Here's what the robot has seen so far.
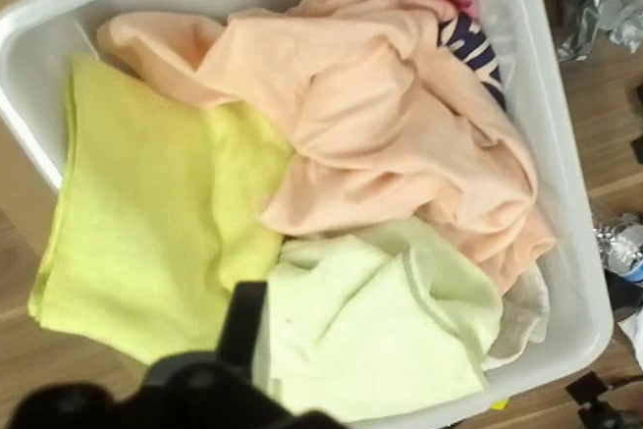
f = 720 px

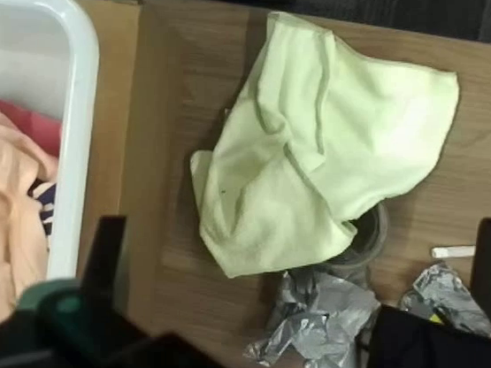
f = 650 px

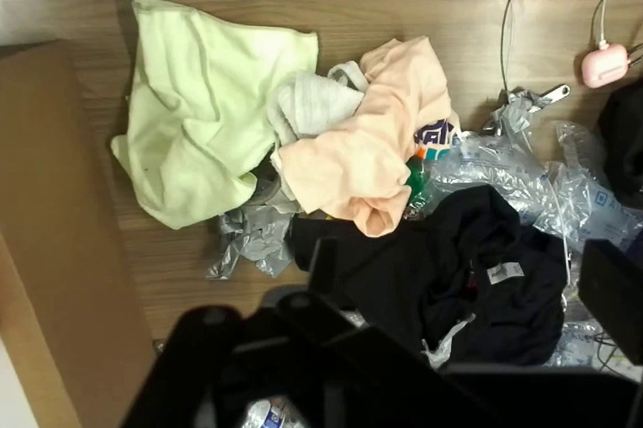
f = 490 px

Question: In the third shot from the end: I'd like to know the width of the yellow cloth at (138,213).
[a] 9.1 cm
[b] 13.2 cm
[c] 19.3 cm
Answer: b

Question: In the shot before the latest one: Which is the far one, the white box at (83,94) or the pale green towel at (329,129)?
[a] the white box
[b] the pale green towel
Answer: b

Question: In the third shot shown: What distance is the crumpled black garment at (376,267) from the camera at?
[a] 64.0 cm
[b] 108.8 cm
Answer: a

